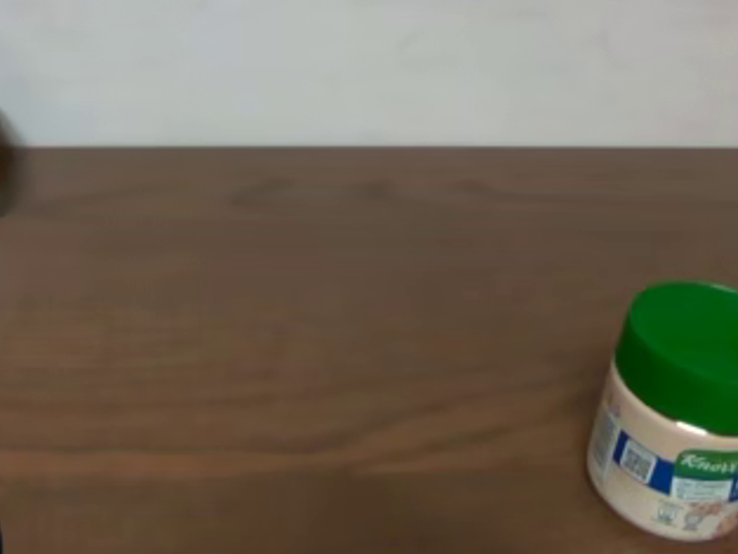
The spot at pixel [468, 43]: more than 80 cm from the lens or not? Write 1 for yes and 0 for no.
0
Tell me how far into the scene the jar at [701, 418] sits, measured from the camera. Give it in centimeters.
26.5 cm from the camera.
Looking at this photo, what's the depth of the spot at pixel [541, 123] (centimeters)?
It's about 62.8 cm away.
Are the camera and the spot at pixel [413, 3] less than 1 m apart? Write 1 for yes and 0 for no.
1
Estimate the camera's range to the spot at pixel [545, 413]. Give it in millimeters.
It's about 364 mm away.
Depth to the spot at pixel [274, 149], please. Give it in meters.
I'd say 0.611 m.
